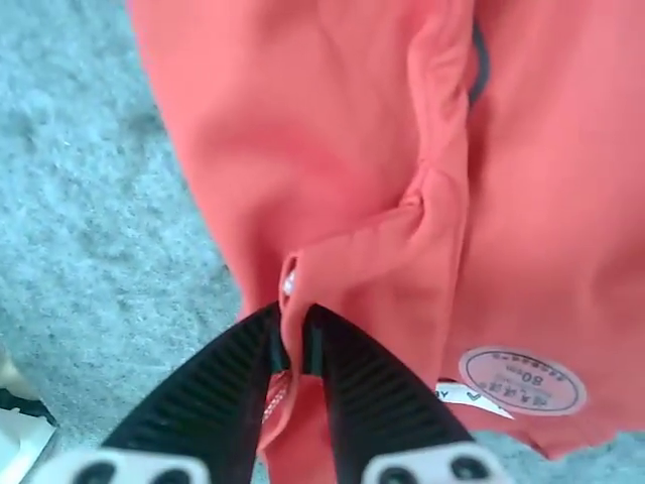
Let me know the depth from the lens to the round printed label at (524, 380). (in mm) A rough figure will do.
151 millimeters
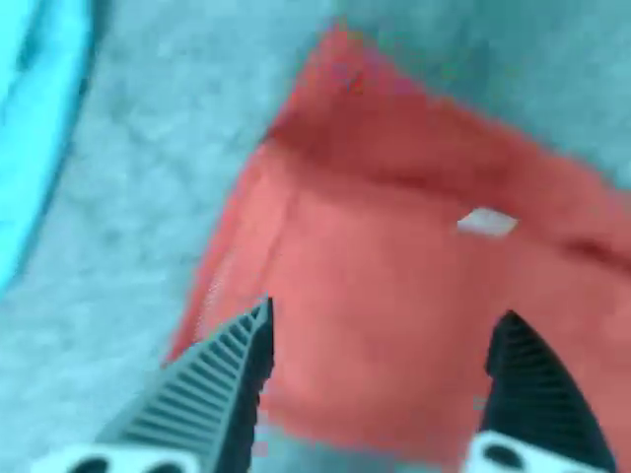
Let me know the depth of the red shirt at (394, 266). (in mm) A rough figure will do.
178 millimeters
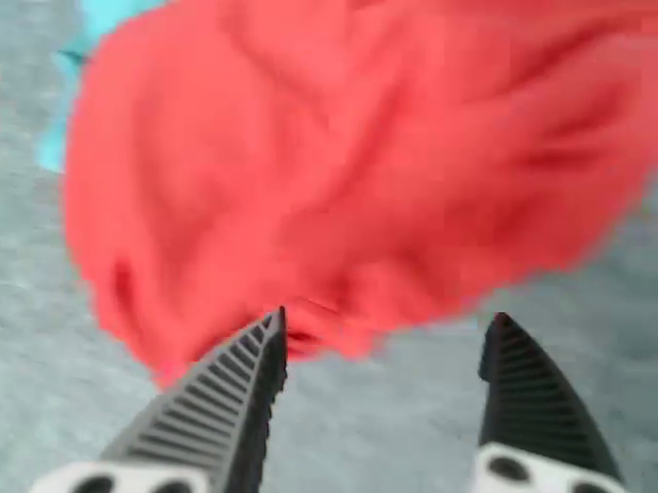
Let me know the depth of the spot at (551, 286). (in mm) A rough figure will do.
231 millimeters
